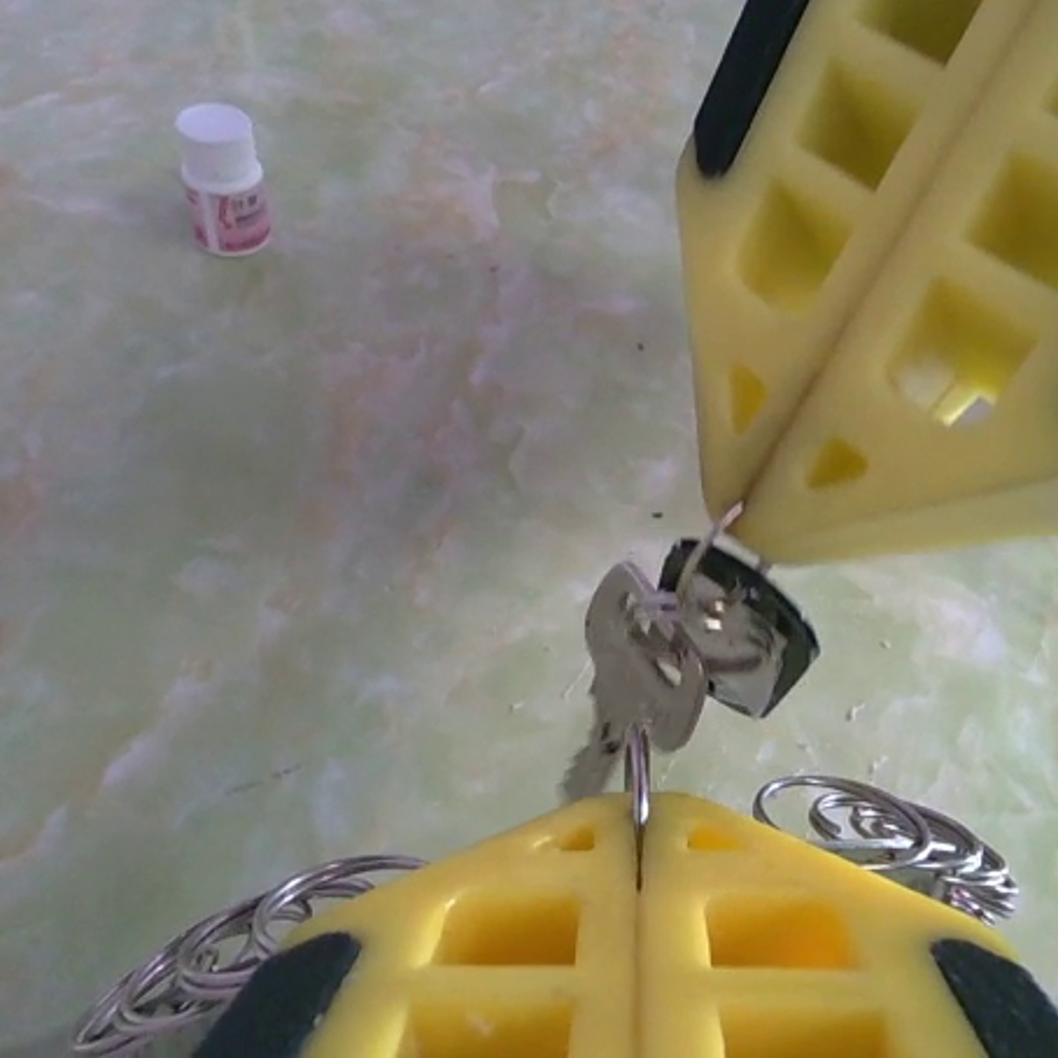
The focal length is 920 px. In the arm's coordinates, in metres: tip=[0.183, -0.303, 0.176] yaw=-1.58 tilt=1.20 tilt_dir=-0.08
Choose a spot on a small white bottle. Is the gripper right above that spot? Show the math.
Small white bottle: pixel (222, 185)
Spot straight below the gripper: (525, 1039)
Offset right in the image: about -0.139 m
Offset up in the image: about 0.264 m
Image right, in the arm's axes = (cos(yaw), sin(yaw)) = (cos(-1.58), sin(-1.58)) = (-0.009, -1.000)
Image up, in the arm's axes = (-sin(yaw), cos(yaw)) = (1.000, -0.009)
Move = offset right * image right + offset up * image up = -0.139 * (-0.009, -1.000) + 0.264 * (1.000, -0.009) = (0.265, 0.137) m
Goal = tip + move = (0.183, -0.303) + (0.265, 0.137) = (0.448, -0.166) m
Distance to move = sqrt(0.265^2 + 0.137^2) = 0.298 m
Lined up (within 0.02 m)? 0.298 >= 0.02, so no
